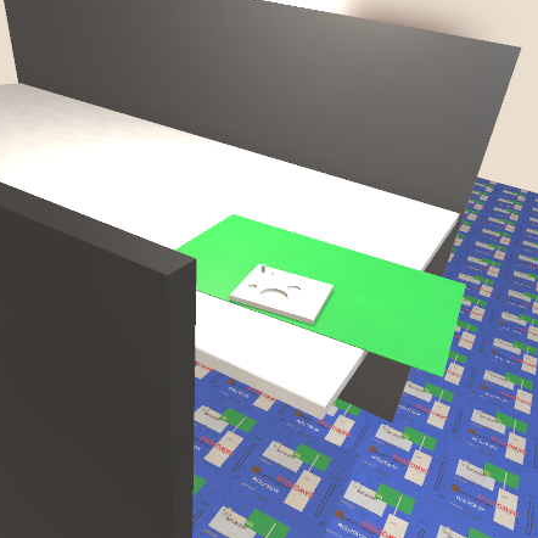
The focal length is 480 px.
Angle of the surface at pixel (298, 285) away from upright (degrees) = 85 deg
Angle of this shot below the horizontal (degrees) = 29 deg
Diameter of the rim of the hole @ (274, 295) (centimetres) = 5 cm
